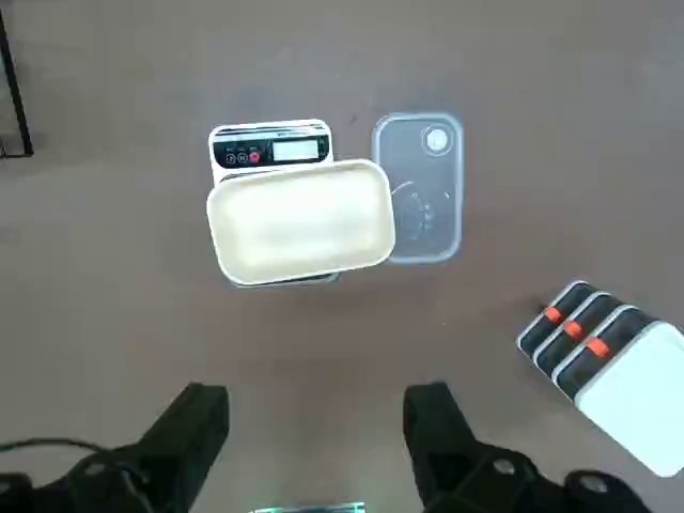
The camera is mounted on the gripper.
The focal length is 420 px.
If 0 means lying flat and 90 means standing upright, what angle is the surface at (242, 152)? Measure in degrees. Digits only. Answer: 1
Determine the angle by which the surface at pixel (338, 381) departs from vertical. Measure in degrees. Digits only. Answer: 90
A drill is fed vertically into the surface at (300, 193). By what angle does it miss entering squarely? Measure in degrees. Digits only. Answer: 7
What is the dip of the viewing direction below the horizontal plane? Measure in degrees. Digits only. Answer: 76
